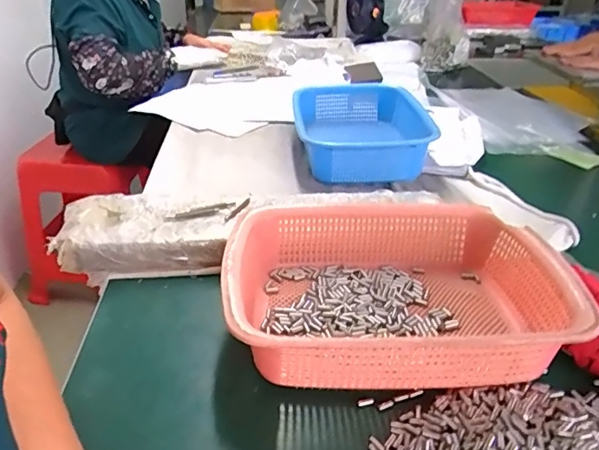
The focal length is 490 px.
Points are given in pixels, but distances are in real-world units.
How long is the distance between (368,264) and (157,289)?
22.8 cm

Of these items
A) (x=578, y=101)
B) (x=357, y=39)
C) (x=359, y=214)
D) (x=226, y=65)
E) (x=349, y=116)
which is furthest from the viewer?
(x=357, y=39)

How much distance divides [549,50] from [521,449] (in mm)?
1534

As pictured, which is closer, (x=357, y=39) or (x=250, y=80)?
(x=250, y=80)

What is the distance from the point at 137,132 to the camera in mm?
1279

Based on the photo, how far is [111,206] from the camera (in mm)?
555

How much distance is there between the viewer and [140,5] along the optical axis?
4.031 feet

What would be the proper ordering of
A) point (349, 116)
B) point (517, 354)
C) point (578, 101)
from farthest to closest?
point (578, 101) → point (349, 116) → point (517, 354)

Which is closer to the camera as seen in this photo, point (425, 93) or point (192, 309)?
point (192, 309)

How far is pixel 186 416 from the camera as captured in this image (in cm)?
37.7

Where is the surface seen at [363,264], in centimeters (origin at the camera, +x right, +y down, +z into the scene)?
(7.1, 4.5, 54.4)

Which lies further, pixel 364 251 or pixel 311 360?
pixel 364 251

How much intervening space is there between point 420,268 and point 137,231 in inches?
12.26

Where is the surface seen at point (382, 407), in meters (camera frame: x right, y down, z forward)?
(0.066, 0.146, 0.389)

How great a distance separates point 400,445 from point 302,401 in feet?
0.27

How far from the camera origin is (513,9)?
6.016ft

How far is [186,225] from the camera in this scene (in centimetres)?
53.9

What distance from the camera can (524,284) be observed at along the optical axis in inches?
18.54

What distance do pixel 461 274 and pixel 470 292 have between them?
29 millimetres

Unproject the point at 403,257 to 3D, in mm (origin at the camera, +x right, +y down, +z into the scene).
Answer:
(116, 36, 553)

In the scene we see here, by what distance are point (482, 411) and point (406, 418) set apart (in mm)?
58

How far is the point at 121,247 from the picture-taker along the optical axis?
50.5cm

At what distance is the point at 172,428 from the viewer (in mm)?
365
